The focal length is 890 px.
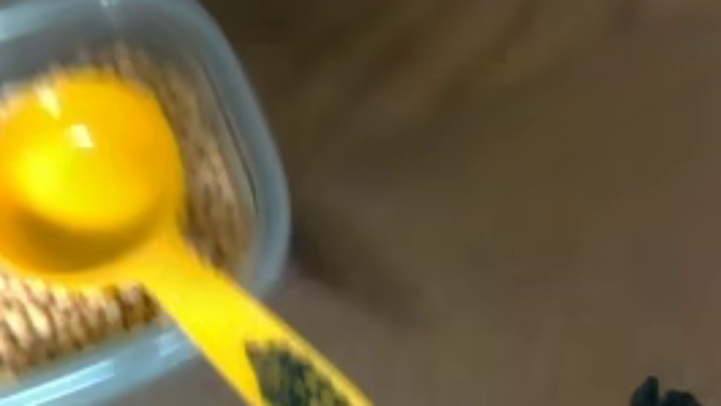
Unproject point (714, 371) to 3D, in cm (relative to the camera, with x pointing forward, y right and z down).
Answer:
(32.3, 11.2, 5.5)

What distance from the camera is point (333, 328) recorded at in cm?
31.4

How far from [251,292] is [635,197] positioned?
0.156 m

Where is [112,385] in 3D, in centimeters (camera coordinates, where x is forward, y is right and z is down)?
(23.7, -6.8, 5.1)

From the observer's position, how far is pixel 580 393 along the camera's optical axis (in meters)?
0.317

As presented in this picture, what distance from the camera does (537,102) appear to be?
0.341 meters

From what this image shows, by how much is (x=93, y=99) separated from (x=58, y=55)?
2.2 cm

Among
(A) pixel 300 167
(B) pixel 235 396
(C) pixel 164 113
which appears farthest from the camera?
(A) pixel 300 167

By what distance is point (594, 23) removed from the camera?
0.351m

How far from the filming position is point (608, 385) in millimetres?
318

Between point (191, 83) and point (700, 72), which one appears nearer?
point (191, 83)

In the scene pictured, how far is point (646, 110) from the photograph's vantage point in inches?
13.53

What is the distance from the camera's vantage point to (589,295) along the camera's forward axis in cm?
32.5

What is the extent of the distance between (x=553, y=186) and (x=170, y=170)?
0.483 feet

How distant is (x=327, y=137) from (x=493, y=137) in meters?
0.059

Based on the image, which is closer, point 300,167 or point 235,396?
point 235,396

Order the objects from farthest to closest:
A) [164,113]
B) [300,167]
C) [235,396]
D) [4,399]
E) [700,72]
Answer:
1. [700,72]
2. [300,167]
3. [235,396]
4. [164,113]
5. [4,399]

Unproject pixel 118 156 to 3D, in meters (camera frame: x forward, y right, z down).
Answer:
(0.252, -0.071, -0.014)

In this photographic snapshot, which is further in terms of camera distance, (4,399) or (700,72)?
(700,72)

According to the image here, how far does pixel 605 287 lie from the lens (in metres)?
0.326

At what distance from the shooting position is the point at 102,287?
0.853 ft

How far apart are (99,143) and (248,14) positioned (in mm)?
107

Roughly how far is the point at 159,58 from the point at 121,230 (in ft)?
0.181
